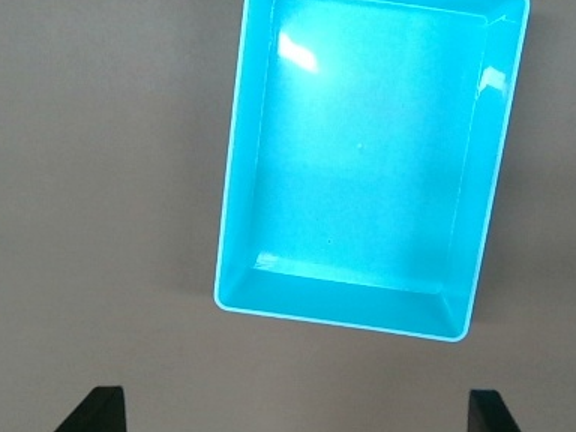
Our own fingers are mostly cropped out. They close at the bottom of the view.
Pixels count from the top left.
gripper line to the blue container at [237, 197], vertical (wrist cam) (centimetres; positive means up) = 3
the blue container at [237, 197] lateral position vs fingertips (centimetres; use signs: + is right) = -8
